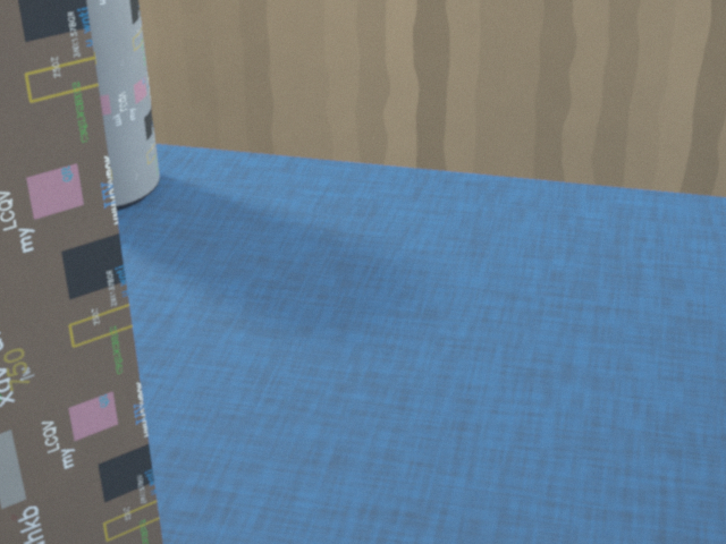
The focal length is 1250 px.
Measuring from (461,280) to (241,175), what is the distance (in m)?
0.138

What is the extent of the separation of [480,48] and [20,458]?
620 mm

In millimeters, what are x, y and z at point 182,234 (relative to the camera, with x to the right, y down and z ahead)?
(-81, -17, 560)

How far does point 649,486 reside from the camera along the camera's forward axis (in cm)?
41.7

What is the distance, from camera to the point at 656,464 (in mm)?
426

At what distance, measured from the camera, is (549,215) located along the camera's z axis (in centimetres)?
56.8

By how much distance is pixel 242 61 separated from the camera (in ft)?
2.834

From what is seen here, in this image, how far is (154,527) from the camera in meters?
0.274

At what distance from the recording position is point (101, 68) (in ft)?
1.758

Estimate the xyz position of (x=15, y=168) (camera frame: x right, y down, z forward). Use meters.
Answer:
(-0.060, -0.018, 0.216)

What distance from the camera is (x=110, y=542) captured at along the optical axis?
26.8 centimetres

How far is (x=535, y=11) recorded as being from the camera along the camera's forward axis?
79.8cm

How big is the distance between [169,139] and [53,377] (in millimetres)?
685

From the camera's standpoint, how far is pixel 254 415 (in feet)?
1.483

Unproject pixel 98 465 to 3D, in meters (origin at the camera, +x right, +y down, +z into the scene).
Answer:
(-0.054, 0.039, 0.257)
